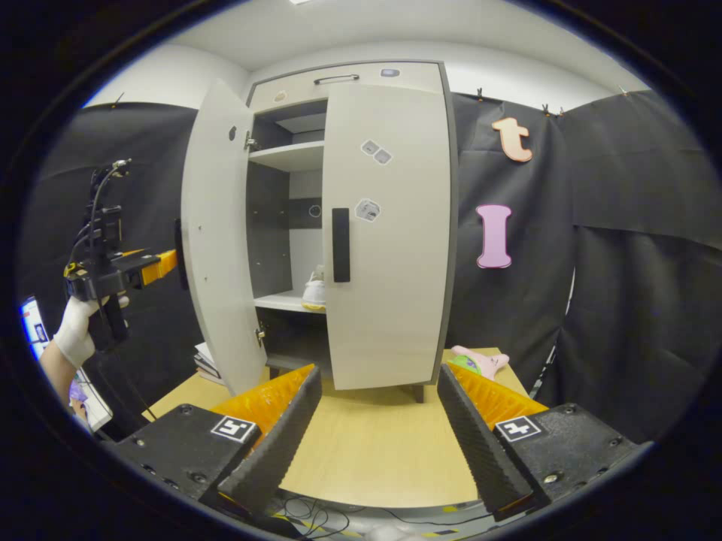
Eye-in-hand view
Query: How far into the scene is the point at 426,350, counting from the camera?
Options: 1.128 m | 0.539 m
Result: 0.539 m
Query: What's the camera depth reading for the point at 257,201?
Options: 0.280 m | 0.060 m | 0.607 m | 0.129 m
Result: 0.607 m
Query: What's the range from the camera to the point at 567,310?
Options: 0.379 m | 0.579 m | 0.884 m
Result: 0.884 m
